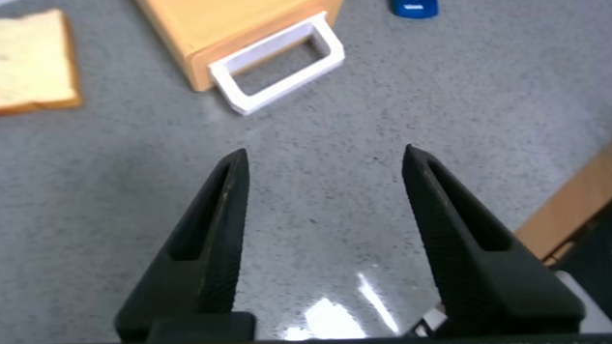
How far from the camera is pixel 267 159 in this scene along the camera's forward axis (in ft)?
1.170

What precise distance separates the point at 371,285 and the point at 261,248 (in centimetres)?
12.8

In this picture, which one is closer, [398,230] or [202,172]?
[202,172]

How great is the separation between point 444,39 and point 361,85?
0.156 meters

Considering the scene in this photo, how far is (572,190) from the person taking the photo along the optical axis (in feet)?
1.446

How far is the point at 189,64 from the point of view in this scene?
11.76 inches

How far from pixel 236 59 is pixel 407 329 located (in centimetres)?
34.5

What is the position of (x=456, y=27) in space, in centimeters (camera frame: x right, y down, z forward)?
(22.0, -21.1, 45.6)

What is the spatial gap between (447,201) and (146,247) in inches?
12.02

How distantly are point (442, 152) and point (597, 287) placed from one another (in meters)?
0.279

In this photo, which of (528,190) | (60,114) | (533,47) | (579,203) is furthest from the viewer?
(533,47)

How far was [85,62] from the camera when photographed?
0.343 m

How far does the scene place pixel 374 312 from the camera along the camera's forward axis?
13.37 inches

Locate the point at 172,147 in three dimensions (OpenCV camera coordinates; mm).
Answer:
(-147, -27, 340)

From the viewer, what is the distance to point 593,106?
47.0 centimetres

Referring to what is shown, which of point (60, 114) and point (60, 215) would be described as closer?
point (60, 215)

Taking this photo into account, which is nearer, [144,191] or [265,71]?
[144,191]

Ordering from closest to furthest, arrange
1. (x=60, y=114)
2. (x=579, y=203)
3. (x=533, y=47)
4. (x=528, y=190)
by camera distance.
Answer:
(x=60, y=114)
(x=528, y=190)
(x=579, y=203)
(x=533, y=47)

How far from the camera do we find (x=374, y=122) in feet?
1.292

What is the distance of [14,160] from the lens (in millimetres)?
307

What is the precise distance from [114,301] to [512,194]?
0.476 metres

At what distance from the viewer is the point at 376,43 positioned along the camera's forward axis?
1.388ft

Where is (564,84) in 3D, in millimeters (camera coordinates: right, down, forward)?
(387, -131, 469)
